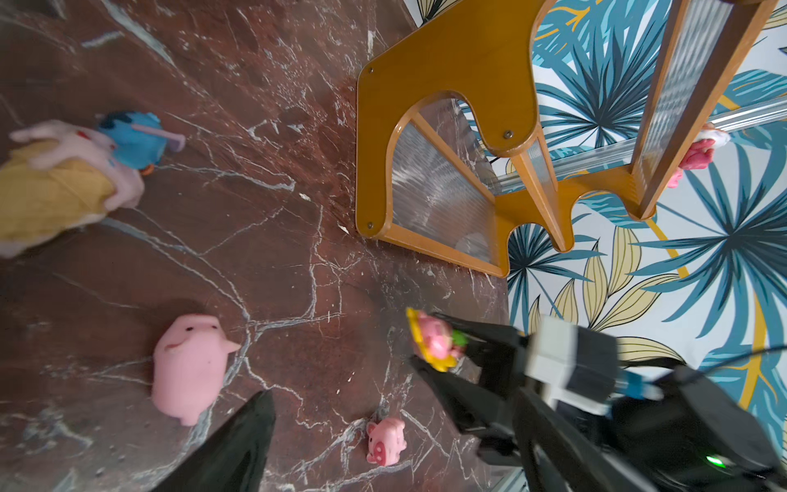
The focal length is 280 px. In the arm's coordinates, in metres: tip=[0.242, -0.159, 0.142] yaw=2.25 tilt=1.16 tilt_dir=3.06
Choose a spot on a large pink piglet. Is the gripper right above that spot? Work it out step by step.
Large pink piglet: at (187, 365)
Going straight down, the gripper lands at: (226, 372)
Offset right in the picture ~ -0.020 m
Offset up in the picture ~ 0.006 m
Picture right, in the arm's axes = (cos(yaw), sin(yaw)) = (cos(2.25), sin(2.25)) = (-0.628, 0.778)
Picture up, in the arm's axes = (-sin(yaw), cos(yaw)) = (-0.778, -0.628)
Move = offset right * picture right + offset up * picture up = -0.020 * (-0.628, 0.778) + 0.006 * (-0.778, -0.628) = (0.008, -0.019) m
Target = tip + move = (0.242, -0.159) + (0.008, -0.019) = (0.250, -0.178) m
Length of the move = sqrt(0.008**2 + (-0.019)**2) = 0.021 m
Lined up (within 0.02 m)? 0.021 >= 0.02, so no
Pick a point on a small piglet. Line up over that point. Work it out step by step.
Small piglet: at (386, 441)
Going straight down, the gripper lands at: (226, 372)
Offset right in the picture ~ 0.141 m
Offset up in the picture ~ -0.070 m
Picture right, in the arm's axes = (cos(yaw), sin(yaw)) = (cos(2.25), sin(2.25)) = (-0.628, 0.778)
Picture up, in the arm's axes = (-sin(yaw), cos(yaw)) = (-0.778, -0.628)
Move = offset right * picture right + offset up * picture up = 0.141 * (-0.628, 0.778) + (-0.070) * (-0.778, -0.628) = (-0.034, 0.154) m
Target = tip + move = (0.242, -0.159) + (-0.034, 0.154) = (0.208, -0.005) m
Length of the move = sqrt((-0.034)**2 + 0.154**2) = 0.158 m
Lined up to begin with (within 0.02 m)? 0.158 >= 0.02, so no
